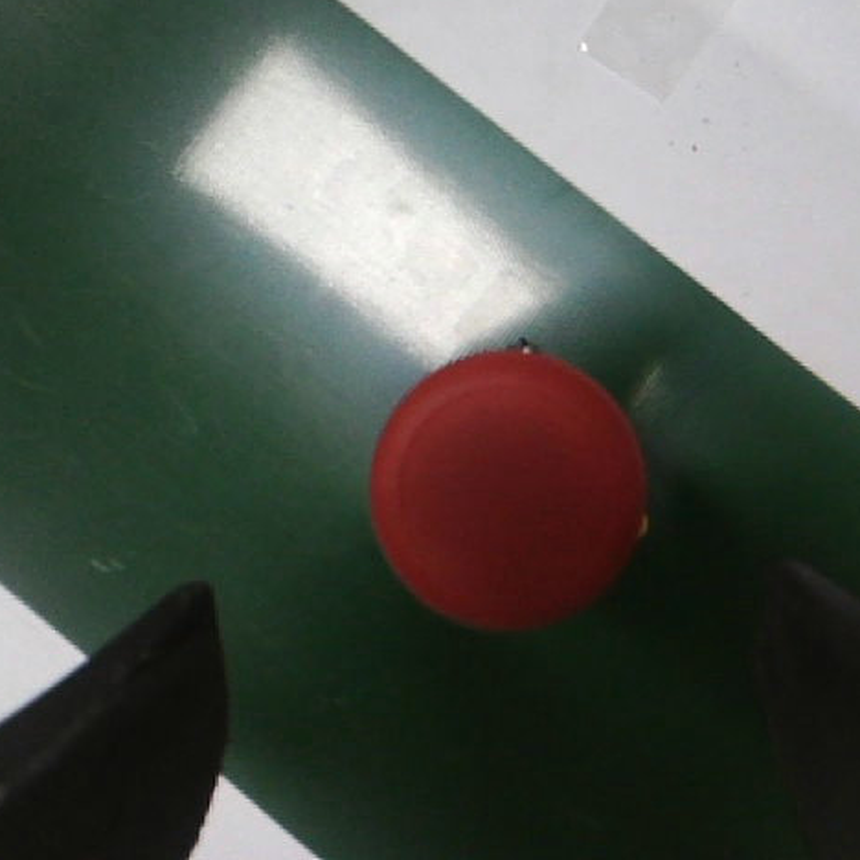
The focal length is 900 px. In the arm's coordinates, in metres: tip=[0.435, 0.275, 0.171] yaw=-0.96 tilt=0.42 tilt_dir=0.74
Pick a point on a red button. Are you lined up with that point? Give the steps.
Red button: pixel (508, 478)
Spot straight below the gripper: (512, 615)
Gap right in the image ≈ 0.000 m
Gap up in the image ≈ 0.021 m
Image right, in the arm's axes = (cos(yaw), sin(yaw)) = (cos(-0.96), sin(-0.96)) = (0.574, -0.819)
Image up, in the arm's axes = (-sin(yaw), cos(yaw)) = (0.819, 0.574)
Move = gap right * image right + gap up * image up = 0.000 * (0.574, -0.819) + 0.021 * (0.819, 0.574) = (0.017, 0.012) m
Target = tip + move = (0.435, 0.275) + (0.017, 0.012) = (0.452, 0.287) m
Distance to move = sqrt(0.017^2 + 0.012^2) = 0.021 m
Lined up (within 0.02 m)? 0.021 >= 0.02, so no
